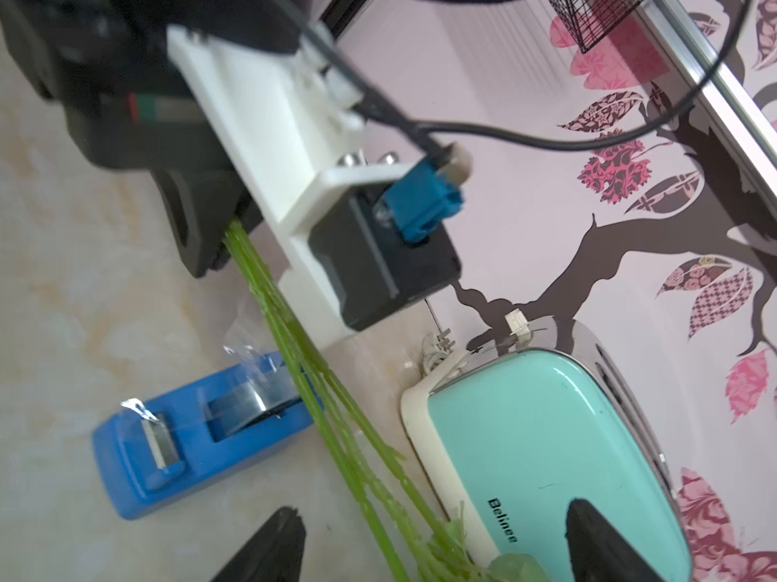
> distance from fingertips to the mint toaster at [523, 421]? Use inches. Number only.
10.1
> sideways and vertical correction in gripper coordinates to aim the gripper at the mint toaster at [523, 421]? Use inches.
3.1 to the right and 5.6 down
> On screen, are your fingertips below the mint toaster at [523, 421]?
yes
